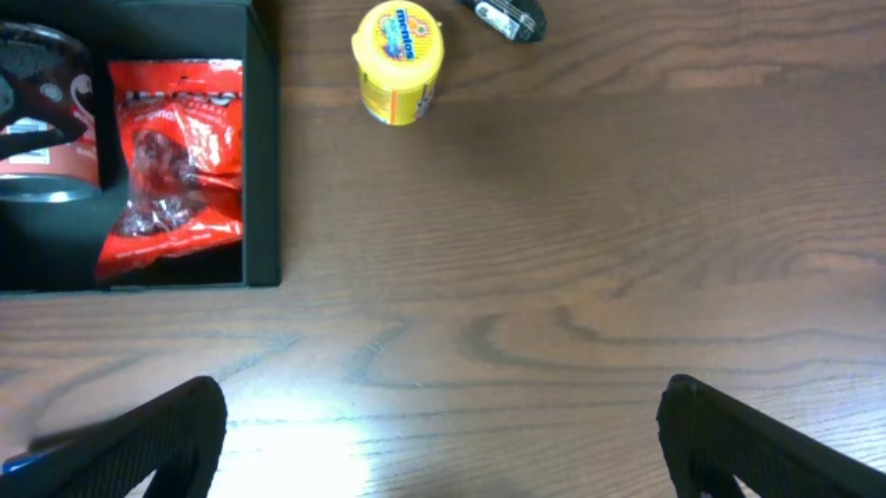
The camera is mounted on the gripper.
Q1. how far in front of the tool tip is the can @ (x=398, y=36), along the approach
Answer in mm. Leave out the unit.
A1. 236

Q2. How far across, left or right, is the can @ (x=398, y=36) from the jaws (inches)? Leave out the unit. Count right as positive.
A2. -1.1

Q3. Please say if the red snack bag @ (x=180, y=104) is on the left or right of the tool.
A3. left

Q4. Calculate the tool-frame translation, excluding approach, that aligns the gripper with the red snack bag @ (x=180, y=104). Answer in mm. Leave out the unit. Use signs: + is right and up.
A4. -179, 33

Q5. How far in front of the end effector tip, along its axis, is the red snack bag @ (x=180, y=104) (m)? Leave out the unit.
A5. 0.245

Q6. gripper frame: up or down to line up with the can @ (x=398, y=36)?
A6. up

